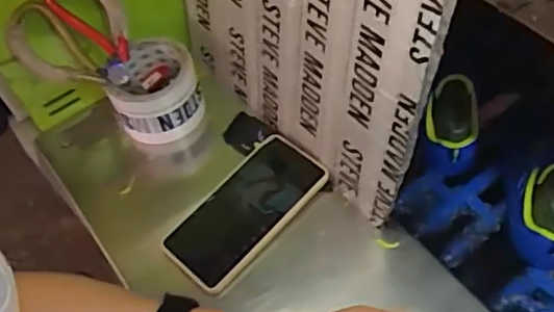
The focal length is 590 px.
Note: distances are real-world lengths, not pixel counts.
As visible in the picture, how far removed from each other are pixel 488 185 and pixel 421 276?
150 mm

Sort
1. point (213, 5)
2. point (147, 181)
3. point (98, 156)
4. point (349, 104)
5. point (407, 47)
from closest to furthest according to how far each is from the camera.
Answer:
1. point (407, 47)
2. point (349, 104)
3. point (213, 5)
4. point (98, 156)
5. point (147, 181)

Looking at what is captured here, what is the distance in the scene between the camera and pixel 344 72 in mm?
489

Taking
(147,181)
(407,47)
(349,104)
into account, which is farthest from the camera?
(147,181)

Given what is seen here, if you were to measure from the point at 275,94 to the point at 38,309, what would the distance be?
31.4 cm

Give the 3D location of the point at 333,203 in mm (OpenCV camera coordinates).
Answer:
(58, 48, 600)

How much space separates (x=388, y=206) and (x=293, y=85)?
0.152 metres

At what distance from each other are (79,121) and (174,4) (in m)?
0.180

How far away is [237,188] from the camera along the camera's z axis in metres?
0.586

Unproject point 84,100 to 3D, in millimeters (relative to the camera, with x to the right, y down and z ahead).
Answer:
(-228, -66, 694)

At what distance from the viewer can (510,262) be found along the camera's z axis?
1.912ft

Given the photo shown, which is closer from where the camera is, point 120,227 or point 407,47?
point 407,47

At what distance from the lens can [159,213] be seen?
35.77 inches

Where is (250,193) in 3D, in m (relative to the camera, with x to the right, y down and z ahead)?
(-0.026, 0.038, 0.581)

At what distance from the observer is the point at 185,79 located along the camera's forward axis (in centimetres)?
61.2

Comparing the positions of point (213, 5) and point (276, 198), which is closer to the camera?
point (276, 198)

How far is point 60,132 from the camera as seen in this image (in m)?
0.701

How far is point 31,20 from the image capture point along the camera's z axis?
60.6cm

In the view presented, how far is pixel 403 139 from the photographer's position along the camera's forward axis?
467 mm

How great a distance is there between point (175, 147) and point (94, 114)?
116mm

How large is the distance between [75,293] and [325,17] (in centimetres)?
28.7

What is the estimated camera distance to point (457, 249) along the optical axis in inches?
22.98

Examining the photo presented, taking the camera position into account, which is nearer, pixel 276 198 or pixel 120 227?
pixel 276 198
